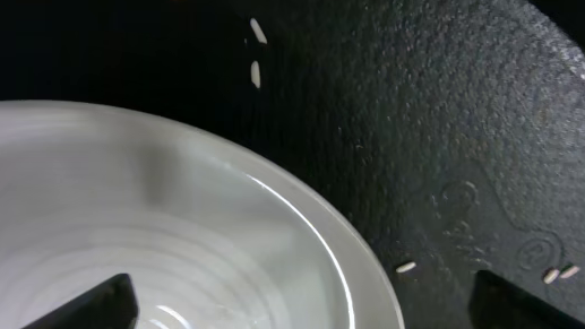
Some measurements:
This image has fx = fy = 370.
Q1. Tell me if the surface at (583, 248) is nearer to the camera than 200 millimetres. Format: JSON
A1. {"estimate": true}

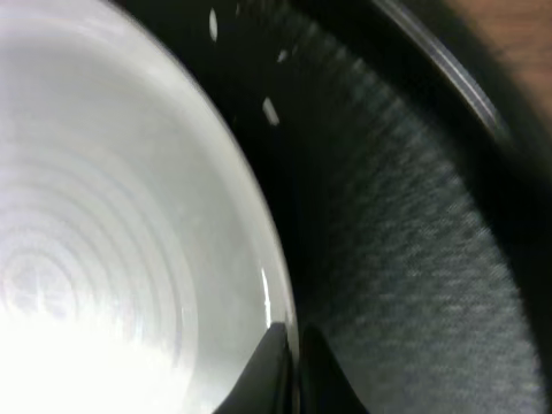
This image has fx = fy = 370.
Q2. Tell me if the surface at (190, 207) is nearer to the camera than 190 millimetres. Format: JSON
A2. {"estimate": true}

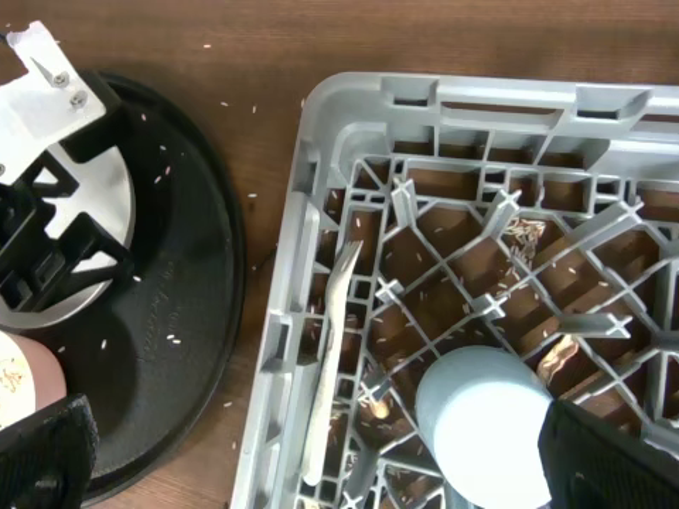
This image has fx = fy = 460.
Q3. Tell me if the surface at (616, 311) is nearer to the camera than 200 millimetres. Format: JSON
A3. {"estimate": false}

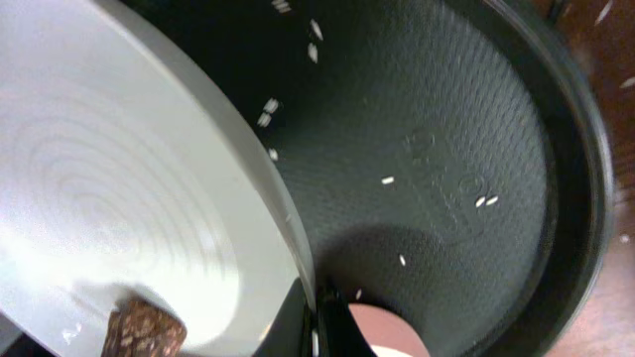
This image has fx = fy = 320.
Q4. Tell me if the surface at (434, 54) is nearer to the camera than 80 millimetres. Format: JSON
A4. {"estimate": false}

